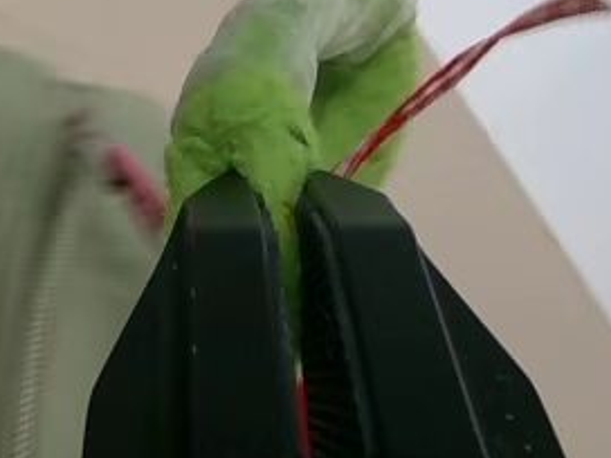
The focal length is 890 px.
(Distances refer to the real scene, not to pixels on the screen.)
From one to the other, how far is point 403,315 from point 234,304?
0.013 meters

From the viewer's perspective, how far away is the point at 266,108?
0.317 feet

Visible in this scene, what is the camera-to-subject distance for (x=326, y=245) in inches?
3.11

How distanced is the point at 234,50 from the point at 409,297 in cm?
4.2

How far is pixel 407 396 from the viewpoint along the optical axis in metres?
0.068

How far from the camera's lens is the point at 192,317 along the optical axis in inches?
2.71

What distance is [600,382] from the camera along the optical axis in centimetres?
63.3

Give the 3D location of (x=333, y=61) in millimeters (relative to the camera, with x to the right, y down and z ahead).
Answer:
(4, -26, 140)

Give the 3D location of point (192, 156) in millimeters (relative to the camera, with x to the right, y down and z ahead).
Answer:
(-13, -8, 100)

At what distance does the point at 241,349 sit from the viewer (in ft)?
0.220

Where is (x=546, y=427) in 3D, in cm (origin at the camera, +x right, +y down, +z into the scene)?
(1.7, 1.4, 6.9)

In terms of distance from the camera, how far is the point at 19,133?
0.167m

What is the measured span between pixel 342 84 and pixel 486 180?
24.07 inches

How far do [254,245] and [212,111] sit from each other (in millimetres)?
28

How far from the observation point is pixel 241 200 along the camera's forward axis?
0.274 ft

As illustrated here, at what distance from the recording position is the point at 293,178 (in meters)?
0.094
